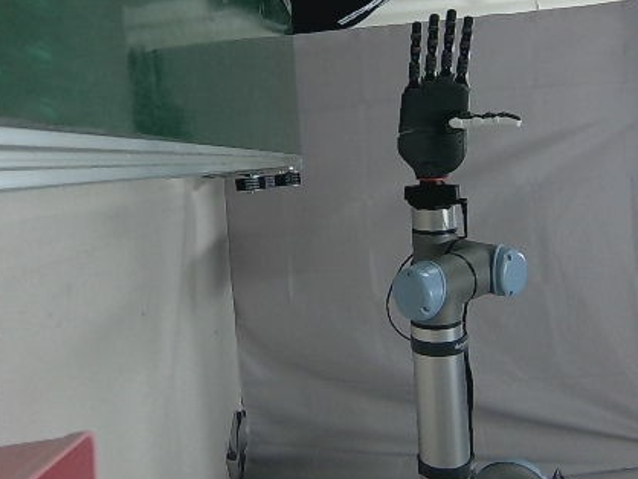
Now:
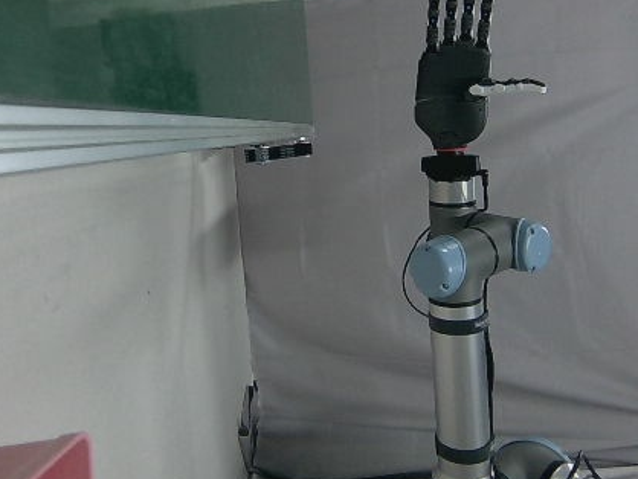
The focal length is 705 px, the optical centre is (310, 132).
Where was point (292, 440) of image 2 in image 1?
[279, 465]
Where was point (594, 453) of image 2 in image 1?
[574, 478]
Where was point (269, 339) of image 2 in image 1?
[257, 365]
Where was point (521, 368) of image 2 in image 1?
[501, 392]
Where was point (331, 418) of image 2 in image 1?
[318, 444]
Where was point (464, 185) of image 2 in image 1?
[445, 213]
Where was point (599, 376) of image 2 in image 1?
[578, 401]
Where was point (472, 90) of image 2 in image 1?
[452, 123]
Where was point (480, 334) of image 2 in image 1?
[459, 356]
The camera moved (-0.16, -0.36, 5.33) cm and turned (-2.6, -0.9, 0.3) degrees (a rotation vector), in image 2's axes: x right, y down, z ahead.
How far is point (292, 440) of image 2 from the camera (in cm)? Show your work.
Same point in image 1: (279, 465)
Lens distortion: small
Without the rotation = (279, 465) rotated by (2.6, 0.9, -0.3) degrees = (292, 427)
Disparity in y = 427 - 440 = -13 px
Pixels from centre = 427 - 132 = 295 px
Depth = (focal length · move down - pixels from centre · move ahead) / disparity = (705 · (-0.36) - 295 · 5.33) / (-13) = (-253.8 - 1572.35) / (-13) = -1826.15 / (-13) = 140.5 cm
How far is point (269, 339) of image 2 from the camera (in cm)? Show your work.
Same point in image 1: (257, 365)
Lens distortion: small
Without the rotation = (257, 365) rotated by (2.6, 0.9, -0.3) degrees = (270, 330)
Disparity in y = 330 - 339 = -9 px, too small to triangulate
Depth ≈ 146.2 cm
